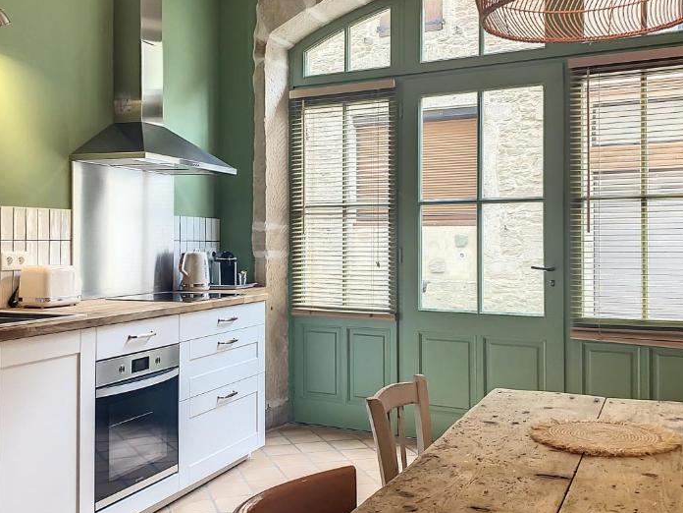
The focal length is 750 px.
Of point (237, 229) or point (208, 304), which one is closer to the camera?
point (208, 304)

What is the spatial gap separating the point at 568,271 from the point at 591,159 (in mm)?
613

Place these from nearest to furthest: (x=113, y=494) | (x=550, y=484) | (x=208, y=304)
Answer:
(x=550, y=484) → (x=113, y=494) → (x=208, y=304)

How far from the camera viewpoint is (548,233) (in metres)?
4.18

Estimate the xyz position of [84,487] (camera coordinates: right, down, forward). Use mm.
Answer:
(-985, 887, 2850)

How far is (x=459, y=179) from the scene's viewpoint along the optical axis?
443cm

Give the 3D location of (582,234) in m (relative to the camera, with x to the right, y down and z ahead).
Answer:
(1.30, -0.12, 4.10)

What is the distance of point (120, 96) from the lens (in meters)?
3.89

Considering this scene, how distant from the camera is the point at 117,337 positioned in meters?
3.00

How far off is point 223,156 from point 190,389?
184cm

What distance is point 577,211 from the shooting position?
162 inches

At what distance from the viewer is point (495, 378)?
4.35 metres

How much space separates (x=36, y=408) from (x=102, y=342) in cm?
38

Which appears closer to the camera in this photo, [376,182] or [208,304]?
[208,304]

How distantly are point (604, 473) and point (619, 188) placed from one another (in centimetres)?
262

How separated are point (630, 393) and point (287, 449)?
192cm

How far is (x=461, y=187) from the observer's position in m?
4.42

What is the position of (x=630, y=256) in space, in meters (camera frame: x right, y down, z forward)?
(1.51, 0.00, 3.99)

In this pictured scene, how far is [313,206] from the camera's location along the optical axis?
4.89 m

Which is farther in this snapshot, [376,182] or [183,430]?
[376,182]

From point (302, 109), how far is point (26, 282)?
2295mm

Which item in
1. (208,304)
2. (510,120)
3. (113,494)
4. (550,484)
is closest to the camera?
(550,484)

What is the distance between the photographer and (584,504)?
148 centimetres
